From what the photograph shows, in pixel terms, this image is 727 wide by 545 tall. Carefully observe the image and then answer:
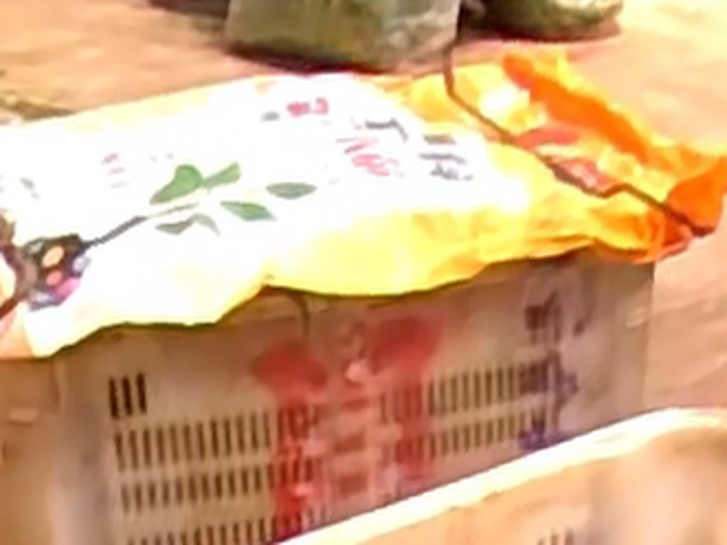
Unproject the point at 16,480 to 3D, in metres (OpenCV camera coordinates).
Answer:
(-0.273, 0.164, 1.289)

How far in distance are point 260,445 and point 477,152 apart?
1.075 feet

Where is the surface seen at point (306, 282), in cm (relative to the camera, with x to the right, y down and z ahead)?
(-4.3, 0.8, 123.3)

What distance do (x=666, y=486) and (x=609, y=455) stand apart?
5.5 centimetres

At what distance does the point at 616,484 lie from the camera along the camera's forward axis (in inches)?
39.38

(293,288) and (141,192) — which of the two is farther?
(141,192)

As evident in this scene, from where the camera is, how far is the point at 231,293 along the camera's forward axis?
48.48 inches

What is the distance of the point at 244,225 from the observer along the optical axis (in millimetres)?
1294

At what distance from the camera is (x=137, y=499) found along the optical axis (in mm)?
1317

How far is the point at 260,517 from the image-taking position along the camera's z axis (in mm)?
1352

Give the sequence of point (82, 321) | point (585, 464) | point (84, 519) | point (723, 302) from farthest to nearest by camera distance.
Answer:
point (723, 302), point (84, 519), point (82, 321), point (585, 464)

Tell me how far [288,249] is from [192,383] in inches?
5.07

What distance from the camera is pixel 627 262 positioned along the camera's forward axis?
4.388ft

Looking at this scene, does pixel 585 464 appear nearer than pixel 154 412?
Yes

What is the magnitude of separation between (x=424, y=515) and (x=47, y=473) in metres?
0.450

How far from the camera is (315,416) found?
1.327m

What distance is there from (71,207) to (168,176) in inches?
3.95

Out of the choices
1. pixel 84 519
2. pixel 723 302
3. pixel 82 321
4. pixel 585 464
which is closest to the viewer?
pixel 585 464

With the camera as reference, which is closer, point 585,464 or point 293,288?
point 585,464

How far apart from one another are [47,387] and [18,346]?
0.173 feet

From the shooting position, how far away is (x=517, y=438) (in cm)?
141.8

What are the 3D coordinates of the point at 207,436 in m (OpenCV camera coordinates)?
(-0.125, 0.131, 1.297)

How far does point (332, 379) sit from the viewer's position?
1313 mm
